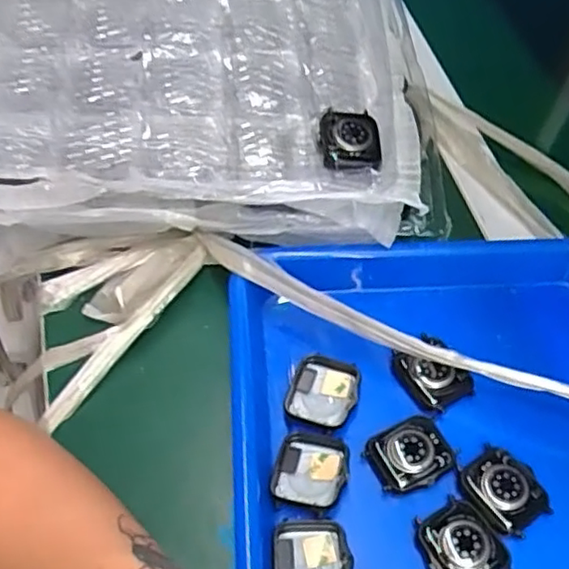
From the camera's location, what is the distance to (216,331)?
0.408 m

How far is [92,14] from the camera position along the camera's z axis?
47.8 cm

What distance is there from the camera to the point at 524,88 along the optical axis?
100.1 cm

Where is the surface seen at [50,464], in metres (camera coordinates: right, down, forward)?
(-0.105, 0.082, 0.291)

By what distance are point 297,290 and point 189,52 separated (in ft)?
0.601

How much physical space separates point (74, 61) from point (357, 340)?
0.255 m

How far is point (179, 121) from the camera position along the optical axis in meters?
0.420

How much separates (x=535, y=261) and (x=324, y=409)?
17.5 centimetres

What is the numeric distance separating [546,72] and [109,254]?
80.3 centimetres

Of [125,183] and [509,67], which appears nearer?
[125,183]

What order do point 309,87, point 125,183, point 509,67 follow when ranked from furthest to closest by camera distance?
point 509,67 → point 309,87 → point 125,183

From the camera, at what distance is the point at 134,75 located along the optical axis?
42.9cm

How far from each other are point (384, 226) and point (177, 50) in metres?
0.181

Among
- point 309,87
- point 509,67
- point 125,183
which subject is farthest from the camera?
point 509,67

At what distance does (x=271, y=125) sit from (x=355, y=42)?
10.0 cm

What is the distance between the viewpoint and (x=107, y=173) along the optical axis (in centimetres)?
39.1

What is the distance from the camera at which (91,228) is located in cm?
40.1

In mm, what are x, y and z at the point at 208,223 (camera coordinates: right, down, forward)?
(-45, -35, 409)

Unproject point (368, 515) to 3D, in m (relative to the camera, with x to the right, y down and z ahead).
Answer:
(0.045, 0.124, 0.330)

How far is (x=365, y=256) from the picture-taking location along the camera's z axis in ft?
1.354

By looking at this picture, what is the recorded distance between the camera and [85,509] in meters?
0.270
